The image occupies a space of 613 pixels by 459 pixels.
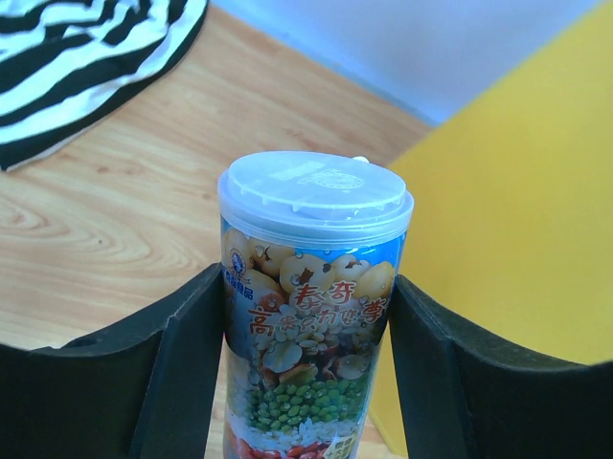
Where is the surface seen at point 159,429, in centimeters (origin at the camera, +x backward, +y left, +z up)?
(-8.0, 3.3, -4.3)

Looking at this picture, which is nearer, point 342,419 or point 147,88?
point 342,419

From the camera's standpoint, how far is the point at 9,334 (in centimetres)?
27.6

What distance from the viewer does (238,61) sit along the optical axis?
17.89 inches

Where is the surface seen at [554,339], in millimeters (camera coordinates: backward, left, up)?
(-188, -123, -55)

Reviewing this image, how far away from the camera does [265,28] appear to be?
0.513m

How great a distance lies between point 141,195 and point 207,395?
0.928 ft

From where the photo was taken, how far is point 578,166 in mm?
149

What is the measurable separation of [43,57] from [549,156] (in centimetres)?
39.1

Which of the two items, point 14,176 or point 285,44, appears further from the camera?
point 285,44

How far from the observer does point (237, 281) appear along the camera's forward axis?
0.114 meters

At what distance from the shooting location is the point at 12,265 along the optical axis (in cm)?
29.0

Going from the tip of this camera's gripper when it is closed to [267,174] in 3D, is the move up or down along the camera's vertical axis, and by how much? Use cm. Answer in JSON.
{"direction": "up", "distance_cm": 3.7}

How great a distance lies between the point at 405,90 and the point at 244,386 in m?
0.550

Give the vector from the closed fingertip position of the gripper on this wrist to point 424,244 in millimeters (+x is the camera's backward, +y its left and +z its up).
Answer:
(-77, -69, 12)

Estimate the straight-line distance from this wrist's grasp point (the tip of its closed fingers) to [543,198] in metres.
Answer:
0.109

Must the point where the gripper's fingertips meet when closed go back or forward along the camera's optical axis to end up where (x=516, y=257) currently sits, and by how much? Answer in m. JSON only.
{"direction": "forward", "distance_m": 0.036}

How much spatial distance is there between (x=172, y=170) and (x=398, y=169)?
0.247 metres

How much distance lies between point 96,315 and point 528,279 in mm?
312

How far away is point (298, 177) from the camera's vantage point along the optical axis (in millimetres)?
119

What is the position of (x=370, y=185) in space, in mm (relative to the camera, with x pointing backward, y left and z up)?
(-118, -18, 15)

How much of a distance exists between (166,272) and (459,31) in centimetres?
45.9

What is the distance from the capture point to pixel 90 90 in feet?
1.067

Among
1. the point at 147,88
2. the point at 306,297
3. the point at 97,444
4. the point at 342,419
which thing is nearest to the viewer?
the point at 97,444

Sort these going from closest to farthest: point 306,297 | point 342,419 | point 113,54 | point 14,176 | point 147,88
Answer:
1. point 306,297
2. point 342,419
3. point 14,176
4. point 113,54
5. point 147,88

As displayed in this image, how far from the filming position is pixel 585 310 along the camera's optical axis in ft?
0.558

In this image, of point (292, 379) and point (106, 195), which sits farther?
point (106, 195)
